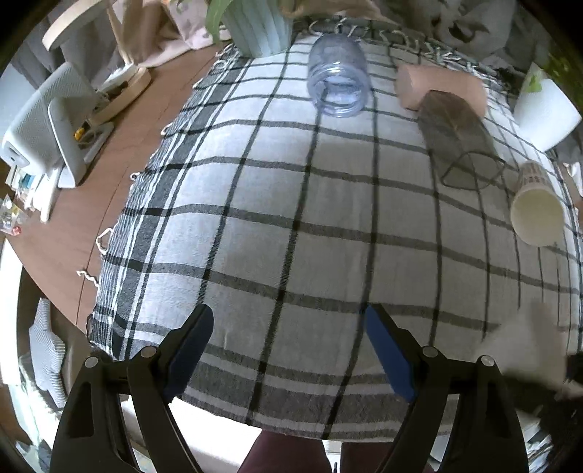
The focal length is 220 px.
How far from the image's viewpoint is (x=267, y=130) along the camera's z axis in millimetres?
208

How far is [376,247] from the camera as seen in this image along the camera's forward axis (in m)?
0.16

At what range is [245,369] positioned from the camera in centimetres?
14.1

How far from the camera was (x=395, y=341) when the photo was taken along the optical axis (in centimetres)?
7.7

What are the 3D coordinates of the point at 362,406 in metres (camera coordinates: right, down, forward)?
(0.053, 0.114, 0.124)

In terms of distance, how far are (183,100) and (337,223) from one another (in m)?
0.30

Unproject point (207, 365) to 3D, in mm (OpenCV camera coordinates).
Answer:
(-61, 89, 143)

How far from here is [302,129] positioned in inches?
8.06

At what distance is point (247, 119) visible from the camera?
0.710 ft

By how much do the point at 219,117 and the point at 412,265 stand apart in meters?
0.25

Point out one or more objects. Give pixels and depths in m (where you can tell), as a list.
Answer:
- cloth (291, 218): 0.174 m
- white plant pot (547, 112)
- paper cup (536, 211)
- clear bluish jar (336, 82)
- pale green vase (261, 27)
- dark smoky glass (459, 138)

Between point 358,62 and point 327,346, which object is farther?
point 358,62

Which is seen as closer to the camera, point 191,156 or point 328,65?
point 328,65

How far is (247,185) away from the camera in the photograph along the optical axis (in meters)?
0.19

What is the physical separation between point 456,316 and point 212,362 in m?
0.19

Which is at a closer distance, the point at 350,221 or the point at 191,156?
the point at 350,221

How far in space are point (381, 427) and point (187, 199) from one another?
25.3 centimetres

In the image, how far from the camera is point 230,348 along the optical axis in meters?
0.15
